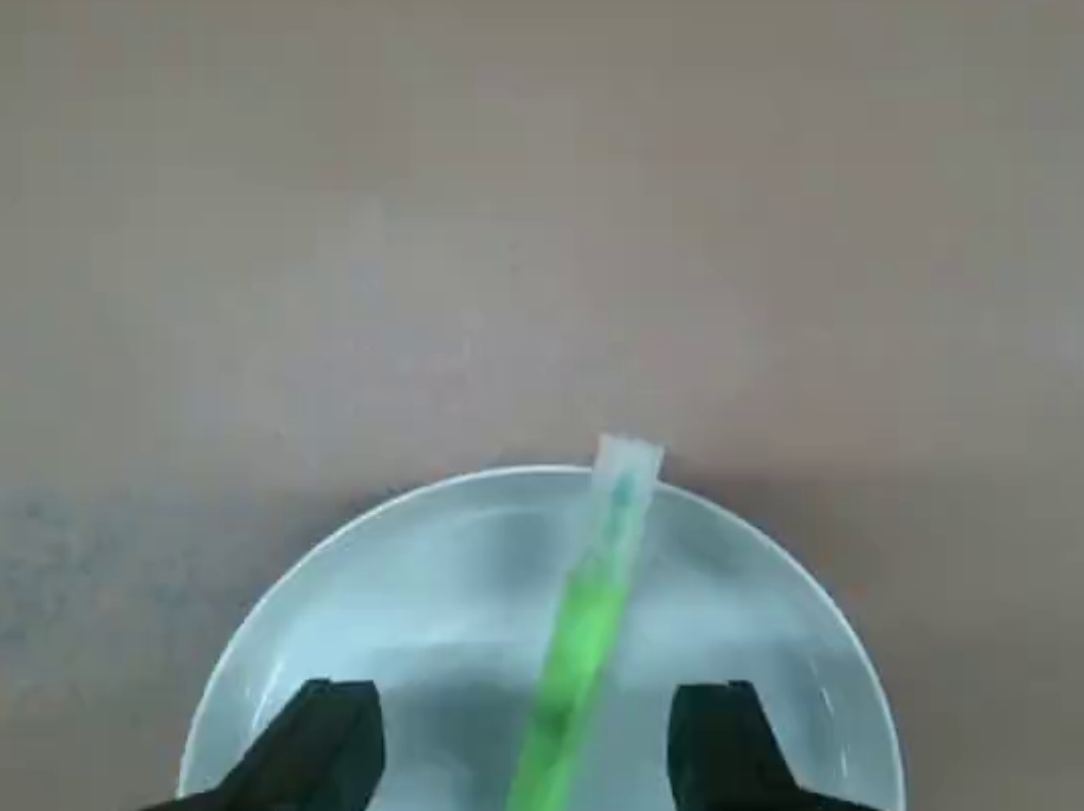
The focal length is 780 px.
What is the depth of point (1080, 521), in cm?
23.0
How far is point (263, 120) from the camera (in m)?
0.21
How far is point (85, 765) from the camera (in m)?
0.21
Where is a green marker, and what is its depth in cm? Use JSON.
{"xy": [626, 465], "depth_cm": 20.2}
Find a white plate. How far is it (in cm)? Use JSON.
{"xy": [428, 600], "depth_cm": 21.0}
